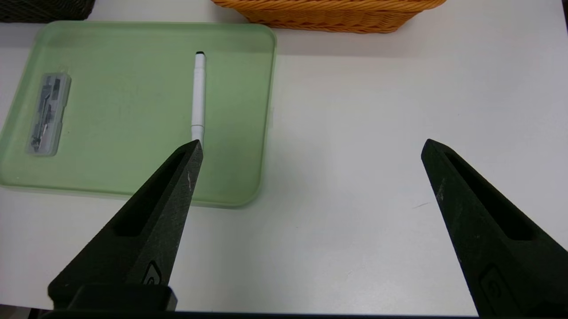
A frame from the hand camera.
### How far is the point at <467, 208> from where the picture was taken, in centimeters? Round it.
About 9 centimeters from the camera.

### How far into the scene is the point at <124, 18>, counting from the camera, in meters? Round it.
Roughly 0.46 meters.

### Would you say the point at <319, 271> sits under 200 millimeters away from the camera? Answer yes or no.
No.

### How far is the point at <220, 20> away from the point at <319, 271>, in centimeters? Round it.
39 centimeters

